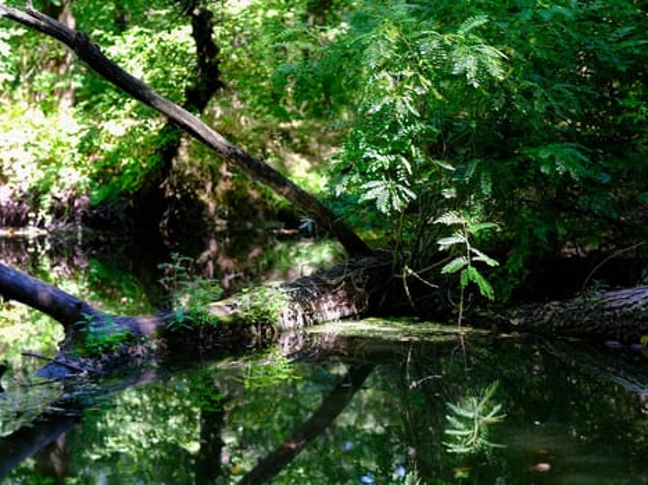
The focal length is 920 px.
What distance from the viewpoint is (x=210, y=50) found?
15.6 meters

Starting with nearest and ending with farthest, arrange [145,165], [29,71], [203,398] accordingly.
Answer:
[203,398]
[145,165]
[29,71]

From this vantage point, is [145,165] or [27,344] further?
[145,165]

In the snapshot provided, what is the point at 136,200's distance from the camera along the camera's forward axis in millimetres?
18861

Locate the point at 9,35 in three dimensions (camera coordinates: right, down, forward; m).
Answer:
(-6.29, -4.15, 18.82)

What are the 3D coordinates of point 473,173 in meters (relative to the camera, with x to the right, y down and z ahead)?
(1.16, -0.53, 7.05)

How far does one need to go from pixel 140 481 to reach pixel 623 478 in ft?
6.46

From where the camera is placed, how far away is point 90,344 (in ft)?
20.4

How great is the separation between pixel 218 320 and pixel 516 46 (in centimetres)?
311

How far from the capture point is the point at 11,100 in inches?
765

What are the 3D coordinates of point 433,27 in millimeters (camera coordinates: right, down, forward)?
(829, -1629, 6891)

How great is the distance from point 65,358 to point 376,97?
2.77 m

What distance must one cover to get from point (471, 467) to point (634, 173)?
4326 millimetres

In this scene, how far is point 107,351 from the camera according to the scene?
6283 millimetres

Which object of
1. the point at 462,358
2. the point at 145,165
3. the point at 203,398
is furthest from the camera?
the point at 145,165

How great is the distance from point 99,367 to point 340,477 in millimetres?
2674

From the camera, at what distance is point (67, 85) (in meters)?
19.5

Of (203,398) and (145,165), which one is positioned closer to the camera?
(203,398)

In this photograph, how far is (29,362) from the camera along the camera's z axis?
638 centimetres

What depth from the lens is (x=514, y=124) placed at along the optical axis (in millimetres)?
7149

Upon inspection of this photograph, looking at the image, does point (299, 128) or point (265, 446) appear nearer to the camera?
point (265, 446)

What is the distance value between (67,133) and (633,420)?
15.2 metres

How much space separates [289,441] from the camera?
4.50 m
